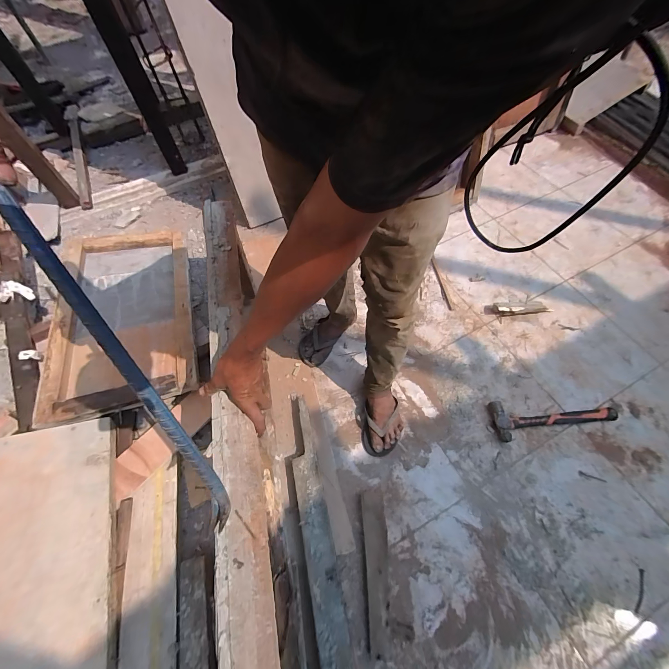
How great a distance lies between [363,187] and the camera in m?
0.235

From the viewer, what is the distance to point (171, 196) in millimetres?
1526

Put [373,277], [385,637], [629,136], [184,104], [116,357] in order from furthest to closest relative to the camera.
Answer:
[184,104], [629,136], [385,637], [373,277], [116,357]

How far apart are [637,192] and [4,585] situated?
91.95 inches

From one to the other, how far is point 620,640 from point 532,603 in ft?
0.655

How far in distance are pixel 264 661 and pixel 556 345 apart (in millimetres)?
1170

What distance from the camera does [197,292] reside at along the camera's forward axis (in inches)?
48.16

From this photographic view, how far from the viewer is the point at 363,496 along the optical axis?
85.3 cm

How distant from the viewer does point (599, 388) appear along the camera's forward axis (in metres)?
0.986

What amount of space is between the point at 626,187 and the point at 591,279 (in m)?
0.538

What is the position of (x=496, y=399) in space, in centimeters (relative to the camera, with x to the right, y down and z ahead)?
(52.2, 21.0, 98.9)

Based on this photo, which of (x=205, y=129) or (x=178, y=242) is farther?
(x=205, y=129)

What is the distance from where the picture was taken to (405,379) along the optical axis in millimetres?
1034

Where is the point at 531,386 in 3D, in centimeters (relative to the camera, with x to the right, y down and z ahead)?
(64.3, 17.1, 100.5)

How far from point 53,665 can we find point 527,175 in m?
2.105

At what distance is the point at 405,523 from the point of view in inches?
32.84

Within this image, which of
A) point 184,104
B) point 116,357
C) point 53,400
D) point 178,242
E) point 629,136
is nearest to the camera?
point 116,357

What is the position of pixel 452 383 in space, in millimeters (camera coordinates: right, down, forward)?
(391, 162, 1015)

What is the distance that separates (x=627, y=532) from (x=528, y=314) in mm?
684

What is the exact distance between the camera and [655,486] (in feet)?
2.905

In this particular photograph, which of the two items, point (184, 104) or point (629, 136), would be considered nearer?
point (629, 136)

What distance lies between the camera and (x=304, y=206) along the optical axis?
1.000 feet

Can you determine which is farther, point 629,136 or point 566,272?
point 629,136
